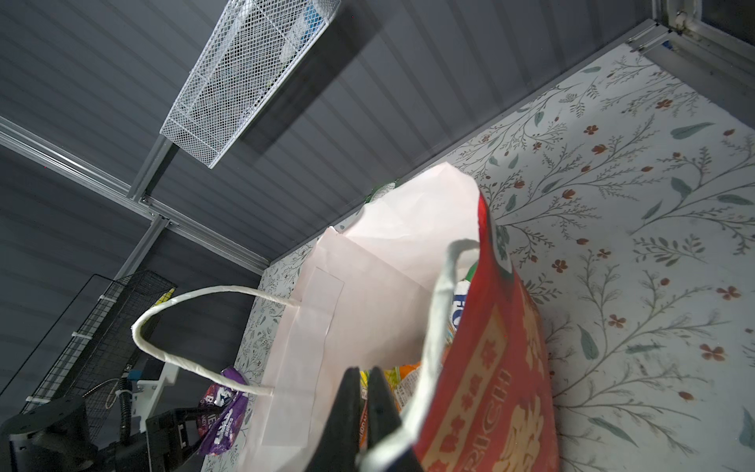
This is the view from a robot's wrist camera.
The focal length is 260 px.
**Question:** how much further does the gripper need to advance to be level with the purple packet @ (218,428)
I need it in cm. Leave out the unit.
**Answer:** 16.6

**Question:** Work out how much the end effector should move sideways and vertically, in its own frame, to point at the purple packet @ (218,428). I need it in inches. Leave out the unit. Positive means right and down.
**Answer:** -8.7, 13.1

